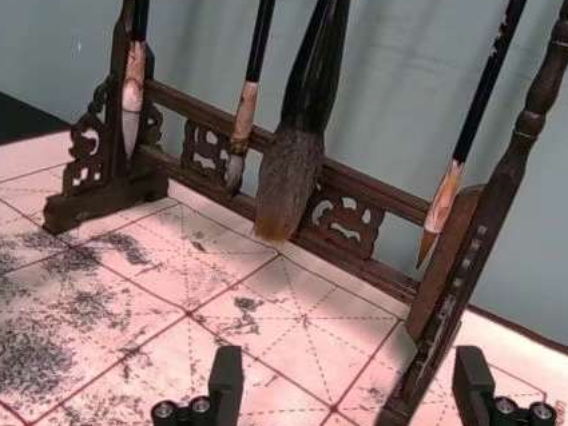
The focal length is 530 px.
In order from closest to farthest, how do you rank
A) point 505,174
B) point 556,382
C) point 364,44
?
point 505,174 → point 556,382 → point 364,44

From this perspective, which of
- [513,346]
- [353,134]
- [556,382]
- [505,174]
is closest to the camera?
[505,174]

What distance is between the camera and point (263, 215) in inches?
11.39

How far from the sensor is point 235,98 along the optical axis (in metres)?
0.44

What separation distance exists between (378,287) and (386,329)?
0.202 ft

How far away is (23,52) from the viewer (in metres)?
0.55

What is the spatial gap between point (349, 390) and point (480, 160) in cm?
17.9

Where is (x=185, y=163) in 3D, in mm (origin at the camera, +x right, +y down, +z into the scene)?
(-64, -33, 350)

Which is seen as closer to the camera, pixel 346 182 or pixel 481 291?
pixel 346 182

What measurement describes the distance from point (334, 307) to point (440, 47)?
190mm

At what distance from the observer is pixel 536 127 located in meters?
0.22

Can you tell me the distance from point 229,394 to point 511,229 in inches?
10.93

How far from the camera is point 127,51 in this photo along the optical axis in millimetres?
342

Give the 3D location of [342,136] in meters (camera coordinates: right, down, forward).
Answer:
(0.046, -0.059, 0.403)

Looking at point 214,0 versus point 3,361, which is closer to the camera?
point 3,361

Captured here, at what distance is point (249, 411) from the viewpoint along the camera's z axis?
0.871ft

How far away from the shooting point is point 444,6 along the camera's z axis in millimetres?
337

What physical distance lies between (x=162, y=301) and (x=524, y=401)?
0.22m

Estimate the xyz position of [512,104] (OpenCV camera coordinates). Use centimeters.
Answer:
(15.1, -7.1, 33.4)

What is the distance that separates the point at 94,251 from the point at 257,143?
0.14 m

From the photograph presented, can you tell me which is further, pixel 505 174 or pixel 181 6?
pixel 181 6

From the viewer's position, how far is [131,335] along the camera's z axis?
0.29 metres

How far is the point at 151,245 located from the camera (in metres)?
0.37
